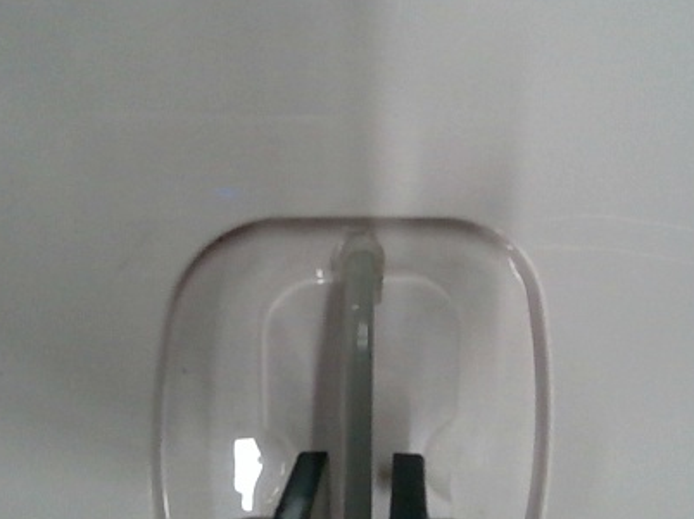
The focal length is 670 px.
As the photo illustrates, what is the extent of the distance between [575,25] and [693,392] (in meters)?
0.102

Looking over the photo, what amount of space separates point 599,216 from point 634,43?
0.043 metres

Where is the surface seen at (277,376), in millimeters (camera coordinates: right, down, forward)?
(-18, 30, 174)

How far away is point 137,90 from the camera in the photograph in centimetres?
15.6

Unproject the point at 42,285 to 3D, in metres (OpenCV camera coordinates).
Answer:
(-0.073, 0.006, 0.166)

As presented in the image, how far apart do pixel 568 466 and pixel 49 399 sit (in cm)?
13.6

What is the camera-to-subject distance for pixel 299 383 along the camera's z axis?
173 millimetres

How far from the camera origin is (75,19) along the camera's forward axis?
0.153 m

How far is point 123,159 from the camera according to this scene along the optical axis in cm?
16.0

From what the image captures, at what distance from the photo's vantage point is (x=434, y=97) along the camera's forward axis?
0.158 meters

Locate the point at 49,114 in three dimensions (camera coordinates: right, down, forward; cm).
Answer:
(-6.7, -3.3, 15.6)

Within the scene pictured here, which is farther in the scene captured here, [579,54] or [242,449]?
[242,449]

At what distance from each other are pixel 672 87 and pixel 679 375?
7.6cm

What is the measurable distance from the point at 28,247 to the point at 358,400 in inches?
3.40

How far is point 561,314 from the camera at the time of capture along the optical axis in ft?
0.559

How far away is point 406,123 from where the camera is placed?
16.0cm

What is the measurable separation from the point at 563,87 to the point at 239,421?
0.118 m

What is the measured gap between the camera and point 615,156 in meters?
0.162

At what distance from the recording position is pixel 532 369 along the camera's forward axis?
174mm
